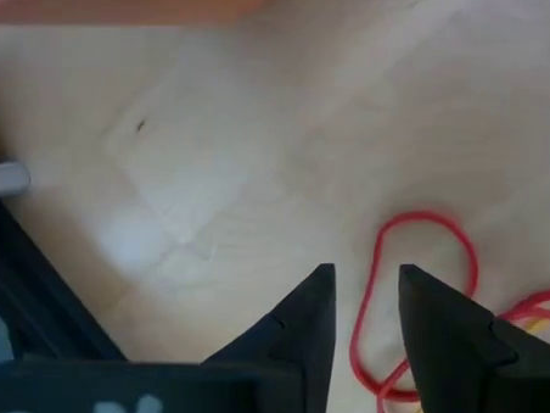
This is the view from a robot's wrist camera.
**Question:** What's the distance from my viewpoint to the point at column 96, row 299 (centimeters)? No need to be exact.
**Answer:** 17

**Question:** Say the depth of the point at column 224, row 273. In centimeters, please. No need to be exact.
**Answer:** 14

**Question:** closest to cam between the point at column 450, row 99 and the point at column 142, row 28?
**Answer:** point at column 450, row 99

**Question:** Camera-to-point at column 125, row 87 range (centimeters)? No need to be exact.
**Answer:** 14

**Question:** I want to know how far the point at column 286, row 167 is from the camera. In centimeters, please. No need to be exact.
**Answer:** 12

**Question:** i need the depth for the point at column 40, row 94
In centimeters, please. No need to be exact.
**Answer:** 15

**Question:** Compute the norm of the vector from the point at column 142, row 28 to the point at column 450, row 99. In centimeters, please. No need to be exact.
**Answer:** 10

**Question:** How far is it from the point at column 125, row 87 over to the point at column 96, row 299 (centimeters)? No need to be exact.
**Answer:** 9

